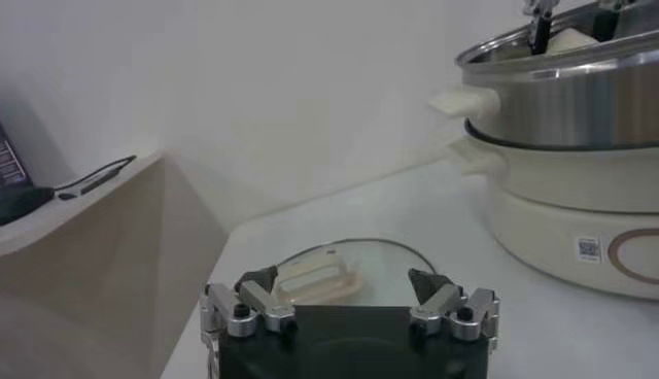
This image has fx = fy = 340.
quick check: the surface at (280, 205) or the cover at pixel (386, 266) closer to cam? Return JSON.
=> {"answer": "cover at pixel (386, 266)"}
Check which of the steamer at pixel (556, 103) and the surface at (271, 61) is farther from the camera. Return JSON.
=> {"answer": "surface at (271, 61)"}
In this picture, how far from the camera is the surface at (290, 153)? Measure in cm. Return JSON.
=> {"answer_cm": 68.6}
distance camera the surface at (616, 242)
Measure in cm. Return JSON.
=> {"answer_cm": 27.2}
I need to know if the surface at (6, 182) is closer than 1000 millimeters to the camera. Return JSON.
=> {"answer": true}
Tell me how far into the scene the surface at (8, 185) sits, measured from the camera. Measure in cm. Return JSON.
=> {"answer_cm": 62.3}
